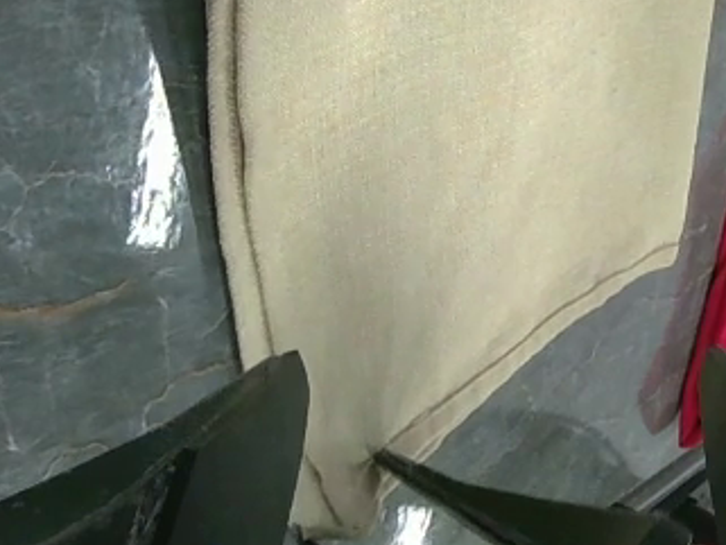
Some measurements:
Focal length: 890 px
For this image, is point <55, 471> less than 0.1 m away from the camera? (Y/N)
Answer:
N
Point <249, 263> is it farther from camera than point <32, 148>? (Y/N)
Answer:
Y
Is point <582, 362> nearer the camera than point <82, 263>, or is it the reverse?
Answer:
Point <82, 263>
